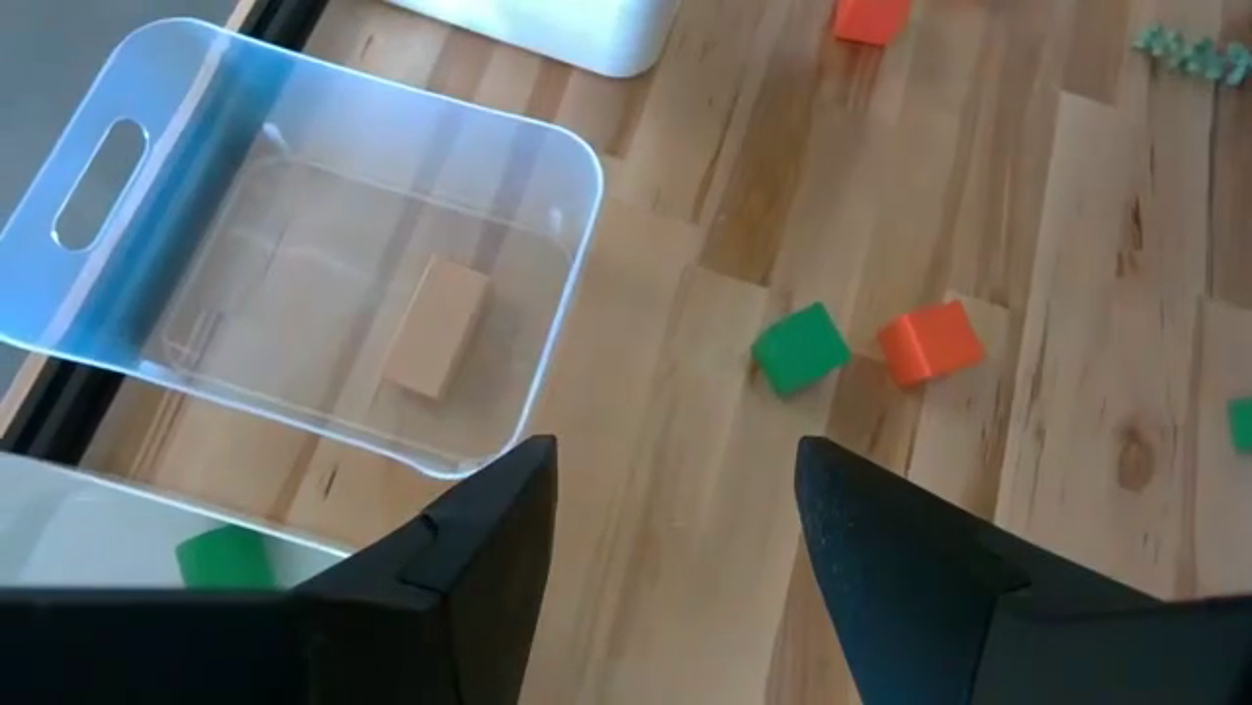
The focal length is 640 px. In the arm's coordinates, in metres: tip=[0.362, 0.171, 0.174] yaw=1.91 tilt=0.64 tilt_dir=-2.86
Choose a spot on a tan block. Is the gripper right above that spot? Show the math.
Tan block: pixel (435, 328)
Spot straight below the gripper: (637, 517)
Offset right in the picture ≈ -0.093 m
Offset up in the picture ≈ 0.083 m
Picture right, in the arm's axes = (cos(yaw), sin(yaw)) = (cos(1.91), sin(1.91)) = (-0.333, 0.943)
Picture up, in the arm's axes = (-sin(yaw), cos(yaw)) = (-0.943, -0.333)
Move = offset right × picture right + offset up × picture up = -0.093 × (-0.333, 0.943) + 0.083 × (-0.943, -0.333) = (-0.047, -0.115) m
Target = tip + move = (0.362, 0.171) + (-0.047, -0.115) = (0.315, 0.056) m
Length of the move = √((-0.047)² + (-0.115)²) = 0.124 m
Lined up (within 0.02 m)? 0.124 ≥ 0.02, so no
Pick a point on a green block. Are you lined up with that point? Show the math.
Green block: pixel (223, 559)
Spot straight below the gripper: (637, 517)
Offset right in the picture ≈ -0.163 m
Offset up in the picture ≈ -0.018 m
Picture right, in the arm's axes = (cos(yaw), sin(yaw)) = (cos(1.91), sin(1.91)) = (-0.333, 0.943)
Picture up, in the arm's axes = (-sin(yaw), cos(yaw)) = (-0.943, -0.333)
Move = offset right × picture right + offset up × picture up = -0.163 × (-0.333, 0.943) + (-0.018) × (-0.943, -0.333) = (0.071, -0.148) m
Target = tip + move = (0.362, 0.171) + (0.071, -0.148) = (0.433, 0.023) m
Length of the move = √(0.071² + (-0.148)²) = 0.164 m
Lined up (within 0.02 m)? 0.164 ≥ 0.02, so no
